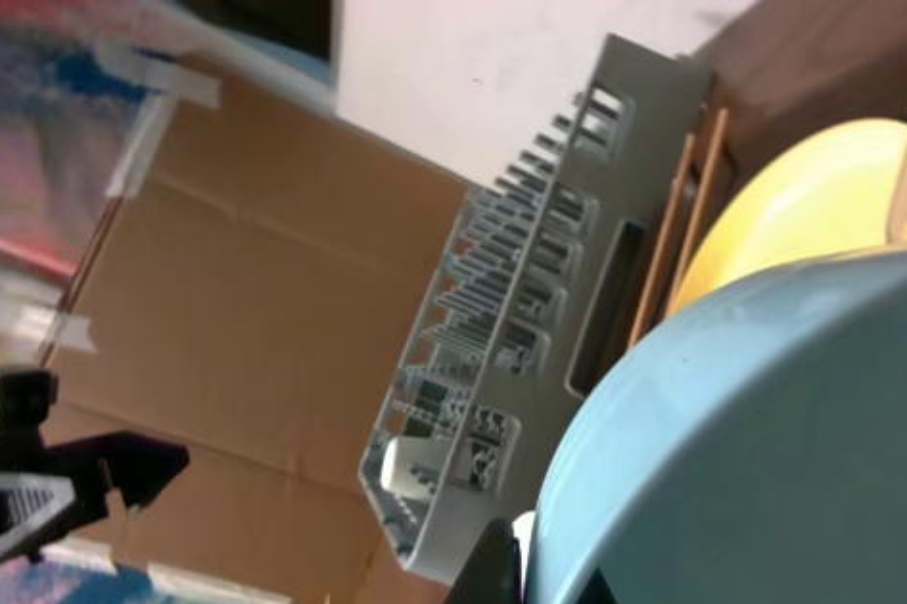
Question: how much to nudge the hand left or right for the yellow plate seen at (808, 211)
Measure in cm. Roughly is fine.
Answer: right by 15

